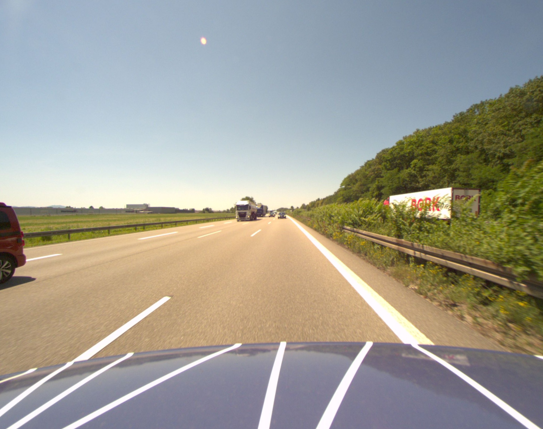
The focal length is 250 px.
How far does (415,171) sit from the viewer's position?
64.9m

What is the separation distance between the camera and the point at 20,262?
6.92m

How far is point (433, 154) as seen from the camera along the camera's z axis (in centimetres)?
6492

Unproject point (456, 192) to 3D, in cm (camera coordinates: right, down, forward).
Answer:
(1646, -191, 2182)

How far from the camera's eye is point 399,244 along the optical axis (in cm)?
740

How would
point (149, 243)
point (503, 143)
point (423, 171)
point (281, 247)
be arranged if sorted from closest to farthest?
1. point (281, 247)
2. point (149, 243)
3. point (503, 143)
4. point (423, 171)

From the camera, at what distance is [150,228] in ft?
101

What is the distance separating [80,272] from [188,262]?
9.90 feet

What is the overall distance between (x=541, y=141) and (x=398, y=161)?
43.0m

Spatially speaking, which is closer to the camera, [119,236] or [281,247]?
[281,247]

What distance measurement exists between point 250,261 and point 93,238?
16552mm

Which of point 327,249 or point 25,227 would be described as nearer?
point 25,227

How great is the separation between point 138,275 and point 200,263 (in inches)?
76.2

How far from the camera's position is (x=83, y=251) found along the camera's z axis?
42.4ft

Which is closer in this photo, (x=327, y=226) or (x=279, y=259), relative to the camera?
(x=279, y=259)

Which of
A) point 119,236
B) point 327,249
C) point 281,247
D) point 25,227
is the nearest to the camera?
point 25,227

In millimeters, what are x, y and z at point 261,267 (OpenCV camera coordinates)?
(-287, 1593, 7686)

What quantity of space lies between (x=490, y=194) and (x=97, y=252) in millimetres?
27475

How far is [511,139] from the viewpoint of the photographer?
36.8m

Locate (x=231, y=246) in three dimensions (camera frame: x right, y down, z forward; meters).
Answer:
(-1.93, 1.59, 12.73)

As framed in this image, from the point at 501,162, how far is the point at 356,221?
139 ft

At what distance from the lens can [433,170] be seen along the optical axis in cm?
5864

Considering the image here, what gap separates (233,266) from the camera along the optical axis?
309 inches
